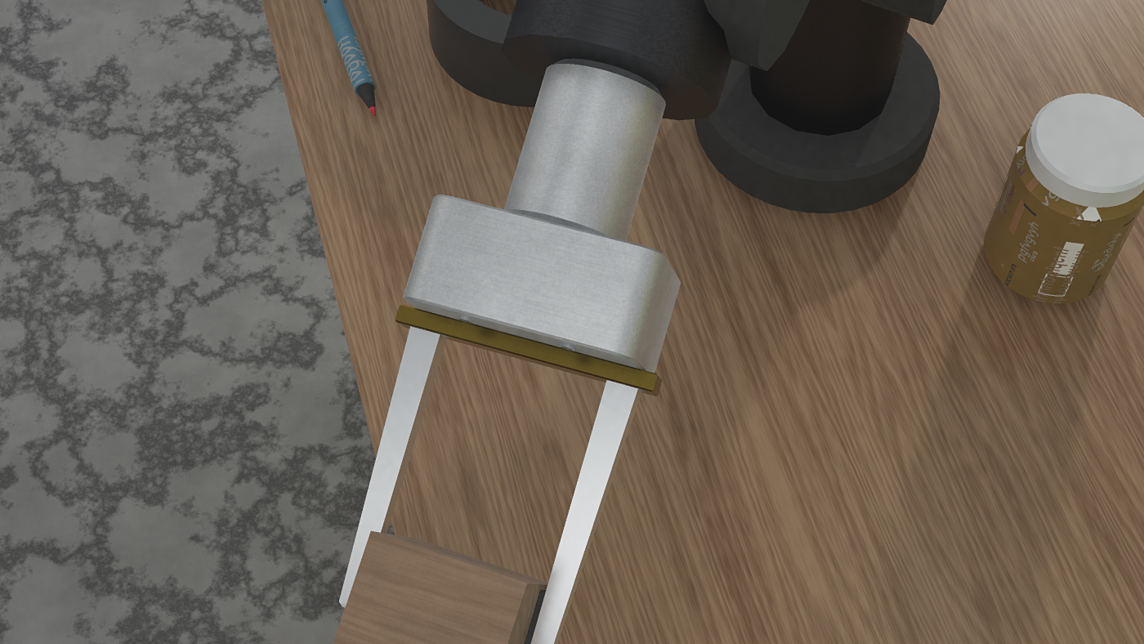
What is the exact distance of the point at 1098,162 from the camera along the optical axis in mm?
764

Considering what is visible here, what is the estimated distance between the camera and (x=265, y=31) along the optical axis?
70.62 inches

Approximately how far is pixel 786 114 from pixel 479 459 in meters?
0.24

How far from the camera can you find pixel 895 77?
87.0 centimetres

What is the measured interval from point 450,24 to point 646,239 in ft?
0.50

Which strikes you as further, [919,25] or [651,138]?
[919,25]

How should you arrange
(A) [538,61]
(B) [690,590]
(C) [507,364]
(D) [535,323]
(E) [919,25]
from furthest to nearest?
(E) [919,25], (C) [507,364], (B) [690,590], (A) [538,61], (D) [535,323]

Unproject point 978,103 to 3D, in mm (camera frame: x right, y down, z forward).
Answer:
(221, -119, 907)

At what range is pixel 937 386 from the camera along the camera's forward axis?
2.655 ft

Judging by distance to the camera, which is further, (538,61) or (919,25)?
(919,25)

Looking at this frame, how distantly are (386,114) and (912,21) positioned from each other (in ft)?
0.98

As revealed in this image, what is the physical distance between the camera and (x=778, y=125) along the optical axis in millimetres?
851

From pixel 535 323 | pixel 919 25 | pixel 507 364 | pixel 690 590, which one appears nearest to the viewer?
pixel 535 323

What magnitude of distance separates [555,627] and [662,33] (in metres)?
0.19

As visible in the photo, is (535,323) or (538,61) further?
(538,61)

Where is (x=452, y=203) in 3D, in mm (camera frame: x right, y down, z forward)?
(-37, -37, 521)

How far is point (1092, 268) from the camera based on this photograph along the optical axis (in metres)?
0.81

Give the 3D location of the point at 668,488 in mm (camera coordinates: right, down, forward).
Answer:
(45, 77, 777)

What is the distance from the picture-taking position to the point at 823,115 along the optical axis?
2.742 feet

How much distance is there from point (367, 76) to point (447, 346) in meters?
0.17

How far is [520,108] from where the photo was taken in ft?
2.95

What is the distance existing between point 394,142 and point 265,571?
67.1 cm

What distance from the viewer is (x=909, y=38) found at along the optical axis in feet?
2.90
